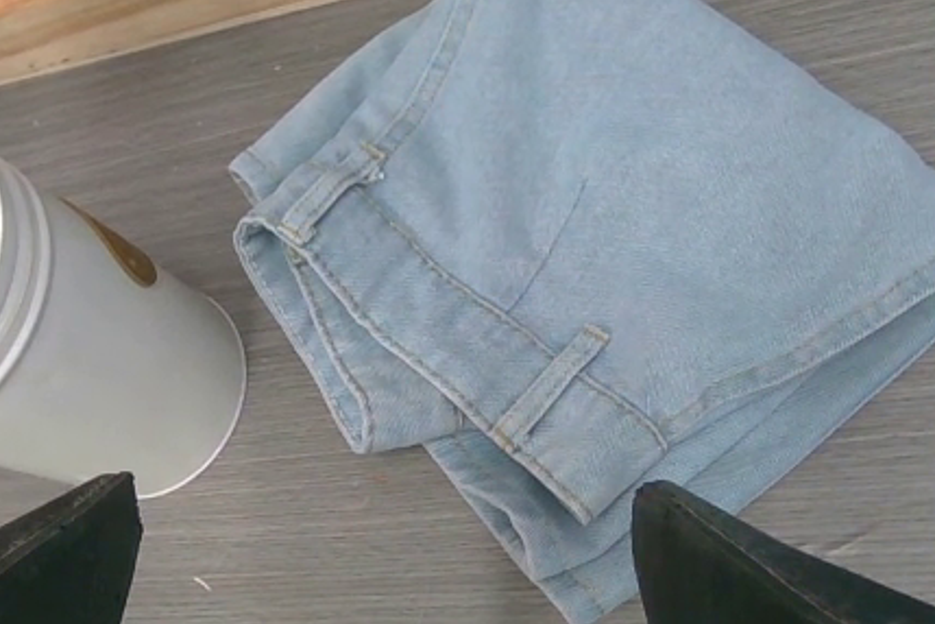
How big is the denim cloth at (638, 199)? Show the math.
Actual size ≈ 22.0 cm
Endpoints: (366, 452), (787, 62)
Apparent size = √((787 − 366)² + (452 − 62)²) = 574 px
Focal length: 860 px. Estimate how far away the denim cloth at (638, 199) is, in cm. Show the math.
Distance = focal length × actual size ÷ apparent size = 860 × 22.0 ÷ 574 = 33.0 cm
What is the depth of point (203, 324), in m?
0.372
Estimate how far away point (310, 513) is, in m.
0.370
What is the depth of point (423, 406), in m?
0.333
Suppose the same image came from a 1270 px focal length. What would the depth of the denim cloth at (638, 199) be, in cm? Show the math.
Distance = focal length × actual size ÷ apparent size = 1270 × 22.0 ÷ 574 = 48.7 cm
